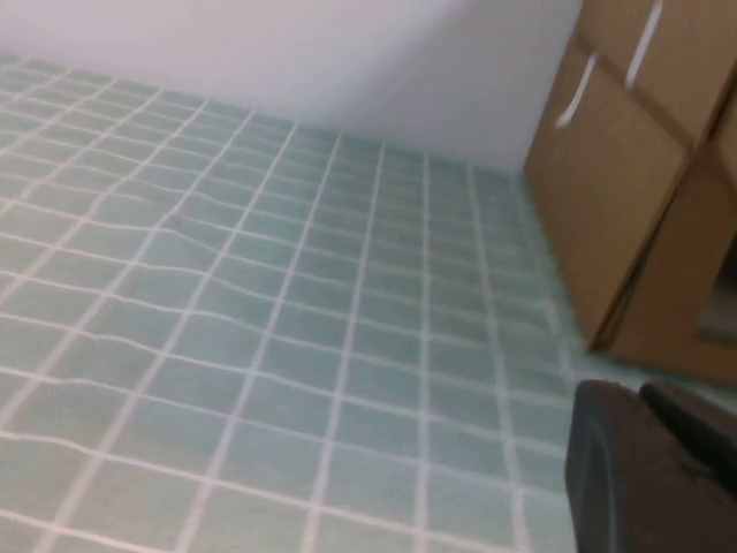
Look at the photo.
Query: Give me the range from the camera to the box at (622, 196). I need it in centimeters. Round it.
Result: Around 49 centimeters.
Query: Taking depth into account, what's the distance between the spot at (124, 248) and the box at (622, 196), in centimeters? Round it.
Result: Looks like 34 centimeters.
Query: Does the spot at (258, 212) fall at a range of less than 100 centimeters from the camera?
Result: yes
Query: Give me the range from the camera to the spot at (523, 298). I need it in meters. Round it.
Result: 0.53 meters or so.
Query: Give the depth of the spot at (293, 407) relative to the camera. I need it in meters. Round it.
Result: That's 0.36 meters.
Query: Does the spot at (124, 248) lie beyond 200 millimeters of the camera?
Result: yes
